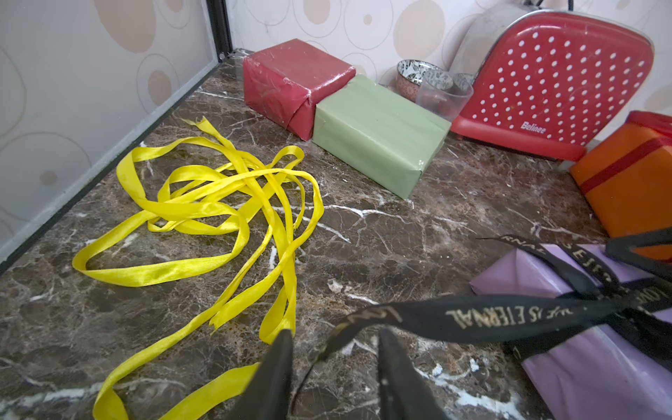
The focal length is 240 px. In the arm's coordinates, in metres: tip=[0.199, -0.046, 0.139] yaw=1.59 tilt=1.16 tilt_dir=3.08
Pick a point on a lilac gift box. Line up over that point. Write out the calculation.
Lilac gift box: pixel (596, 379)
Where the gripper would land: (305, 380)
Offset right in the picture ≈ 0.198 m
Offset up in the picture ≈ -0.006 m
Picture right, in the arm's axes = (cos(yaw), sin(yaw)) = (cos(1.59), sin(1.59)) = (-0.019, 1.000)
Picture up, in the arm's axes = (-sin(yaw), cos(yaw)) = (-1.000, -0.019)
Move = offset right · picture right + offset up · picture up = 0.198 · (-0.019, 1.000) + (-0.006) · (-1.000, -0.019) = (0.002, 0.198) m
Target = tip + move = (0.199, -0.046) + (0.002, 0.198) = (0.201, 0.152) m
Length of the move = √(0.002² + 0.198²) = 0.198 m
Lined up to begin with (within 0.02 m)? 0.198 ≥ 0.02, so no
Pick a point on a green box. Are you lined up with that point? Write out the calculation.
Green box: pixel (383, 134)
Where the gripper would land: (305, 380)
Offset right in the picture ≈ 0.083 m
Offset up in the picture ≈ 0.251 m
Picture right, in the arm's axes = (cos(yaw), sin(yaw)) = (cos(1.59), sin(1.59)) = (-0.019, 1.000)
Picture up, in the arm's axes = (-sin(yaw), cos(yaw)) = (-1.000, -0.019)
Move = offset right · picture right + offset up · picture up = 0.083 · (-0.019, 1.000) + 0.251 · (-1.000, -0.019) = (-0.253, 0.078) m
Target = tip + move = (0.199, -0.046) + (-0.253, 0.078) = (-0.054, 0.032) m
Length of the move = √((-0.253)² + 0.078²) = 0.265 m
Lined up (within 0.02 m)? 0.265 ≥ 0.02, so no
